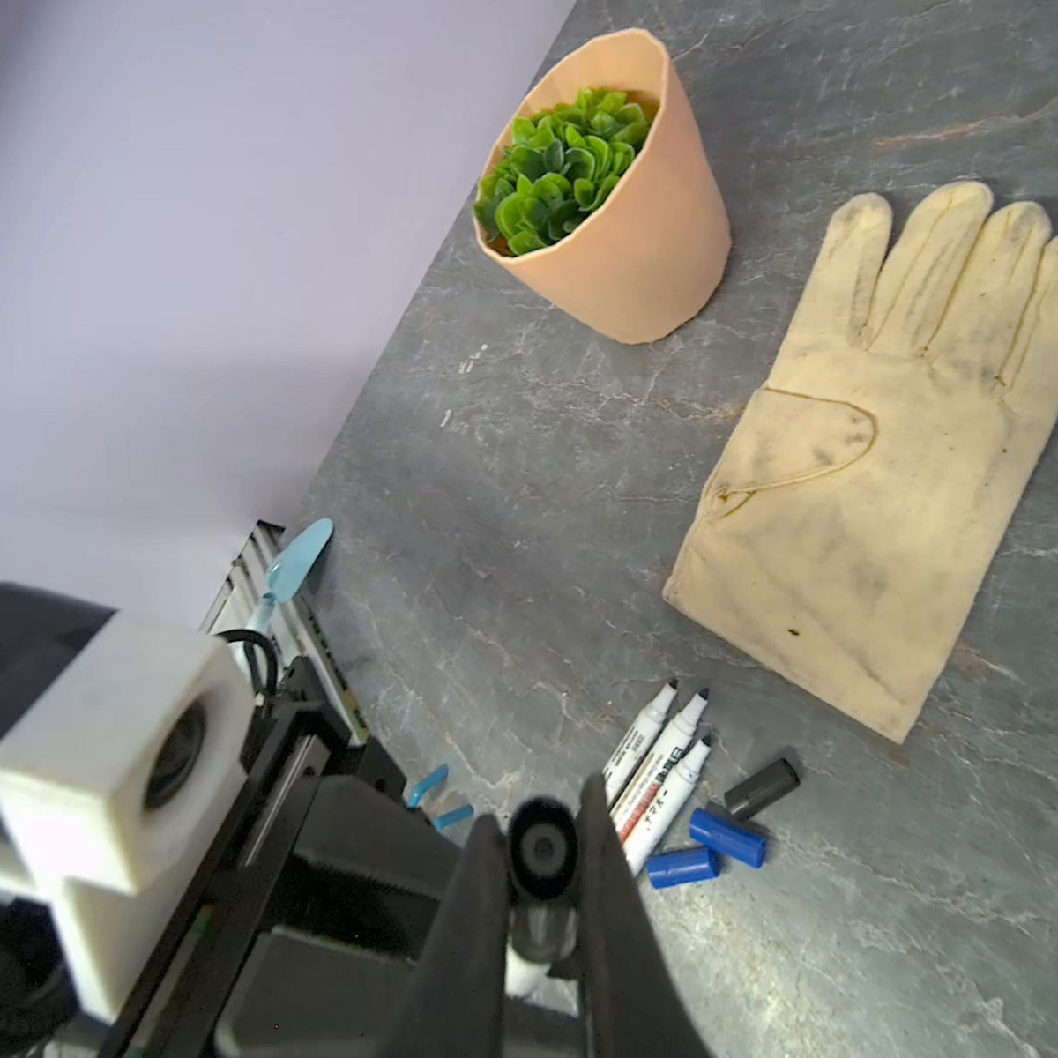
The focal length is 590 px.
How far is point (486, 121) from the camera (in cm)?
64.2
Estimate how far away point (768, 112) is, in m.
0.407
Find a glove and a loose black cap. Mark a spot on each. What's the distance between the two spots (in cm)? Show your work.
Glove: pixel (889, 459), depth ~ 29.0 cm
Loose black cap: pixel (763, 786), depth ~ 27.5 cm
Gap in the image plane ~ 15.7 cm
Depth gap = 29.0 - 27.5 = 1.5 cm
Total distance = sqrt(gap in the image plane**2 + depth gap**2) = sqrt(15.7**2 + 1.5**2) = 15.8 cm
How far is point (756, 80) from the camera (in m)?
0.422
